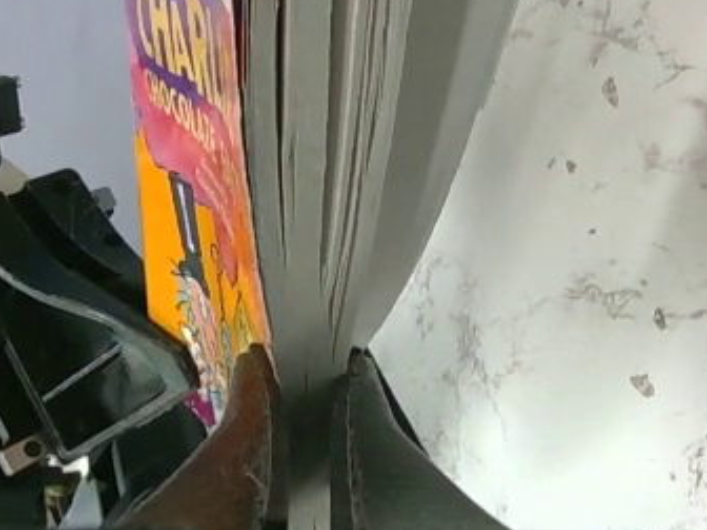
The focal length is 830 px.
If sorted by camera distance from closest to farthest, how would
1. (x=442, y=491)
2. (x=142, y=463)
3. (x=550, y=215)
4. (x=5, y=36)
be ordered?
(x=442, y=491)
(x=550, y=215)
(x=142, y=463)
(x=5, y=36)

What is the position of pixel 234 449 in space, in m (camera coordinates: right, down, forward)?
(-0.014, 0.022, 0.098)

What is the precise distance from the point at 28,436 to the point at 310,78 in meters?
0.231

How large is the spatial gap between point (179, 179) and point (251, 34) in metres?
0.097

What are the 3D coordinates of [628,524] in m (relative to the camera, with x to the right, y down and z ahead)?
(0.099, 0.094, 0.300)

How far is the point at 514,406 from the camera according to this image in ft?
1.182

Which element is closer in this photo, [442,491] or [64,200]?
[442,491]

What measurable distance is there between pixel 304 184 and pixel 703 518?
22.1 centimetres

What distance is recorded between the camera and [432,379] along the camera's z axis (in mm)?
425

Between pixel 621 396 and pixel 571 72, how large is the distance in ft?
0.403

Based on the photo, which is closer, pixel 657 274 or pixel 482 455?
pixel 657 274

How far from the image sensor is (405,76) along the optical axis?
0.112 meters

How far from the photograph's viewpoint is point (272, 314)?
0.117 meters

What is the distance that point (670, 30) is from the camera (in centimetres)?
27.1

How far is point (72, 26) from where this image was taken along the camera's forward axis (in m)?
0.607

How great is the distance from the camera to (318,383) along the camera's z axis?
12.3cm

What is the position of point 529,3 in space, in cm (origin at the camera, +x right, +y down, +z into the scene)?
(7.1, -10.7, 33.6)

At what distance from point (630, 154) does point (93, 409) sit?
8.13 inches

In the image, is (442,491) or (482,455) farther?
(482,455)

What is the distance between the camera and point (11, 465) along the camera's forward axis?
0.280 meters

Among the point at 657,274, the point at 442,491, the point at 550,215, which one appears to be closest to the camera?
the point at 442,491

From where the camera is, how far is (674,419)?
0.278 meters

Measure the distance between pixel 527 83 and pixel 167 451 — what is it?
0.267m
